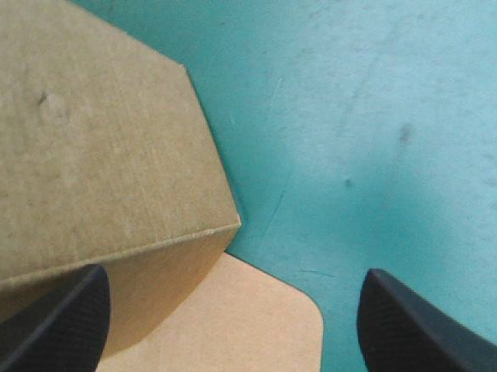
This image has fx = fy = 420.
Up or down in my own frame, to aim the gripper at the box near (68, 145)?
Up.
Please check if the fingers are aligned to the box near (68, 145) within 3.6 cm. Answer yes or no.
no
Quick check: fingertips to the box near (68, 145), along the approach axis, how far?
About 28 mm.
